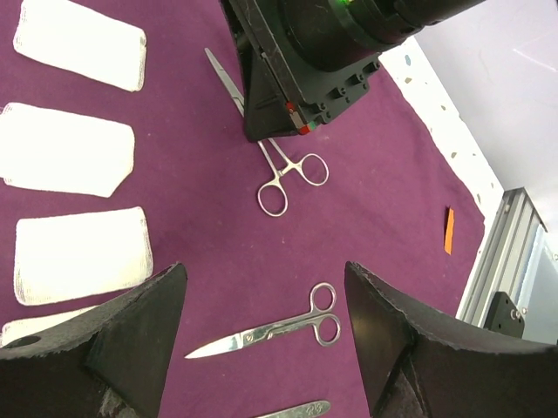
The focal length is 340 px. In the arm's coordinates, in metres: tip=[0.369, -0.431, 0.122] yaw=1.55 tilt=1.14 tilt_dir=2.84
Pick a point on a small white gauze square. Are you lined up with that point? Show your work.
Small white gauze square: at (71, 256)
Going straight down, the gripper lands at: (192, 274)
Gap right in the image ≈ -0.073 m
Gap up in the image ≈ 0.008 m
Image right, in the arm's axes = (cos(yaw), sin(yaw)) = (cos(1.55), sin(1.55)) = (0.021, 1.000)
Image up, in the arm's axes = (-sin(yaw), cos(yaw)) = (-1.000, 0.021)
Move = gap right × image right + gap up × image up = -0.073 × (0.021, 1.000) + 0.008 × (-1.000, 0.021) = (-0.010, -0.073) m
New position = tip + move = (0.369, -0.431) + (-0.010, -0.073) = (0.359, -0.504) m
Length of the move = √((-0.010)² + (-0.073)²) = 0.074 m
Lined up (within 0.02 m)? 0.074 ≥ 0.02, so no
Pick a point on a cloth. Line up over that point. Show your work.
Cloth: at (255, 265)
Going straight down, the gripper lands at: (192, 274)
Gap right in the image ≈ 0.049 m
Gap up in the image ≈ 0.009 m
Image right, in the arm's axes = (cos(yaw), sin(yaw)) = (cos(1.55), sin(1.55)) = (0.021, 1.000)
Image up, in the arm's axes = (-sin(yaw), cos(yaw)) = (-1.000, 0.021)
Move = gap right × image right + gap up × image up = 0.049 × (0.021, 1.000) + 0.009 × (-1.000, 0.021) = (-0.008, 0.049) m
New position = tip + move = (0.369, -0.431) + (-0.008, 0.049) = (0.361, -0.382) m
Length of the move = √((-0.008)² + 0.049²) = 0.050 m
Already lined up (within 0.02 m)? 0.050 ≥ 0.02, so no
